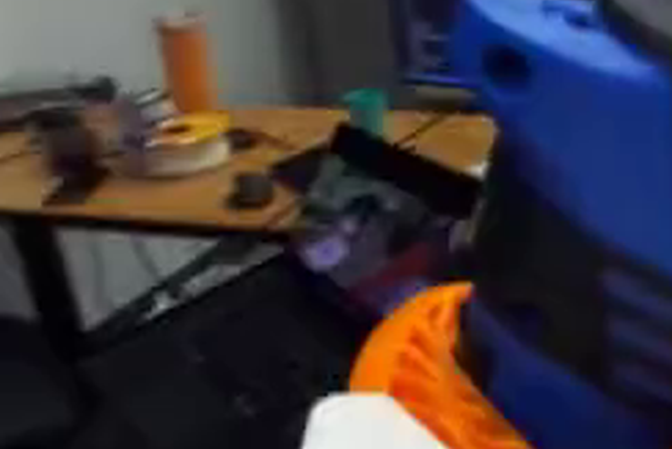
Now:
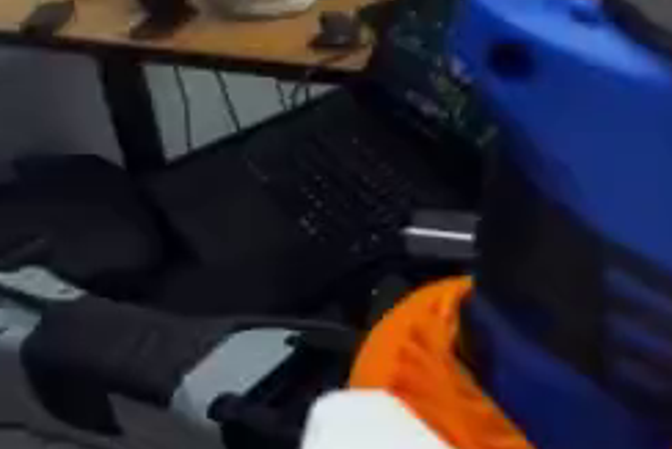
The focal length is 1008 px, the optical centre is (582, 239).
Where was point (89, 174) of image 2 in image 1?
[2, 336]
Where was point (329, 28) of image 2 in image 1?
[244, 187]
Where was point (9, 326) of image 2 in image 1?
out of view
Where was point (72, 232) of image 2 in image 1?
out of view
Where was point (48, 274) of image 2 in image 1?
out of view
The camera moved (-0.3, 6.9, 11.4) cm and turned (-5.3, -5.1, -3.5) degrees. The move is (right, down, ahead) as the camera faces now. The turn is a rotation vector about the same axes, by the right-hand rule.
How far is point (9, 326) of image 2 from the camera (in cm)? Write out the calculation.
Same point in image 1: out of view, so can't triangulate
Depth ≈ 44.5 cm
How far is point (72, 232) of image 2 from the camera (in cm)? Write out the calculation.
Same point in image 1: out of view, so can't triangulate
Depth ≈ 180.9 cm
